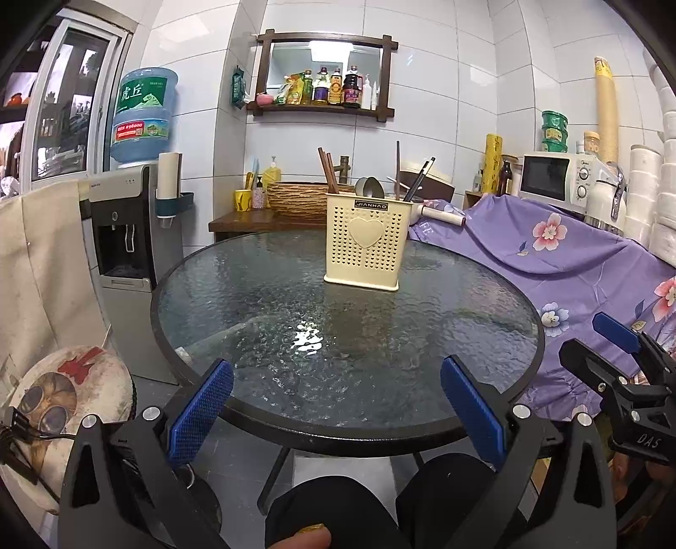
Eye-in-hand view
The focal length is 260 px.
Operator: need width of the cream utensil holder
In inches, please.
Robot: 5 in, roughly.
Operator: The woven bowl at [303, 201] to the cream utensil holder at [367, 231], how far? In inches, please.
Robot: 24 in or so.
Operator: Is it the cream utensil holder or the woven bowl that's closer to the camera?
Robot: The cream utensil holder is closest.
